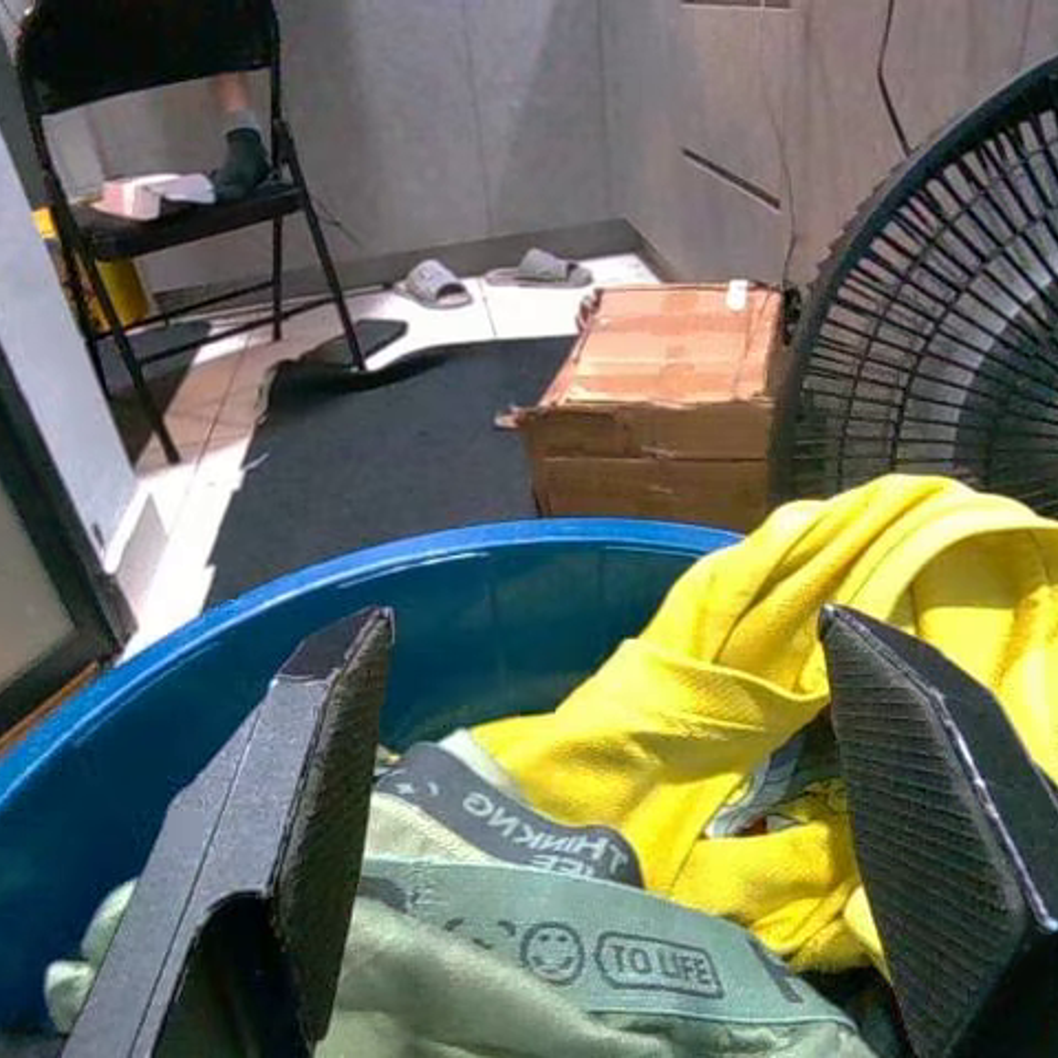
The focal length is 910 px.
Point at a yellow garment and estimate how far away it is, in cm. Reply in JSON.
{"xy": [657, 743], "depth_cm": 26.5}
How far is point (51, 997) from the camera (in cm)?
22.2
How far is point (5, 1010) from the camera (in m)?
0.216
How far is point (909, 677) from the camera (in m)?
0.092
